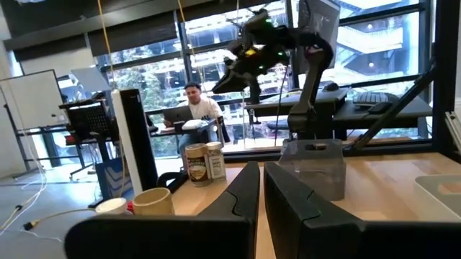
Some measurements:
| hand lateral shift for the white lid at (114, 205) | left 19.6 centimetres |
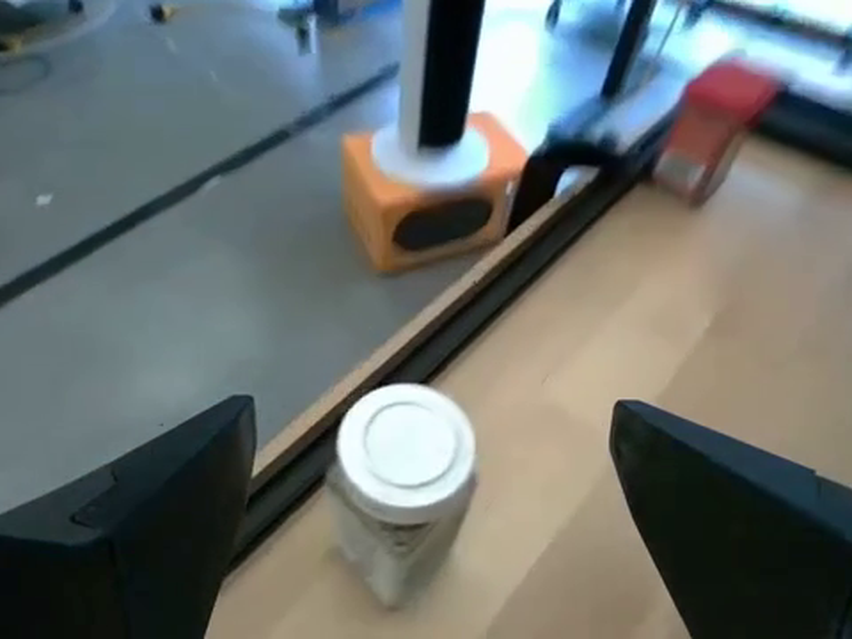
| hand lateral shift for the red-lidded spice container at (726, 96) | right 22.2 centimetres |
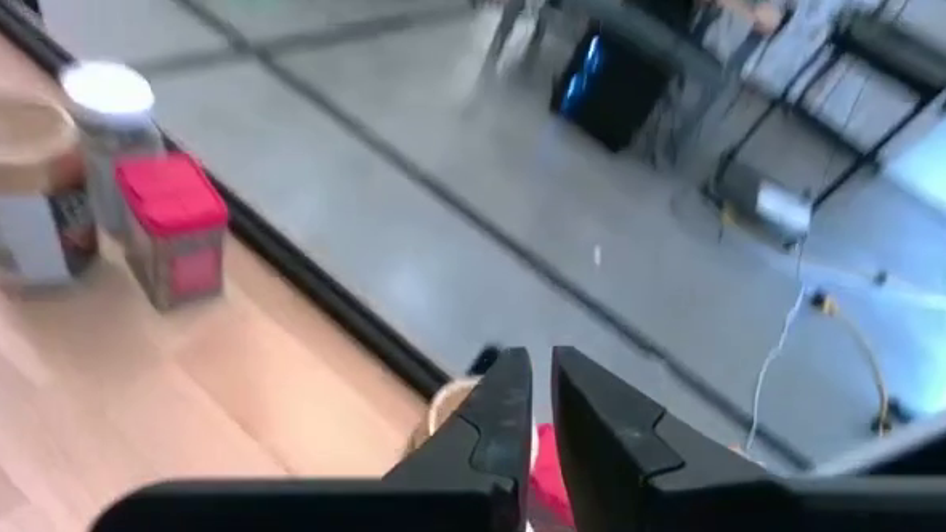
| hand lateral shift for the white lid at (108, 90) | left 23.9 centimetres |
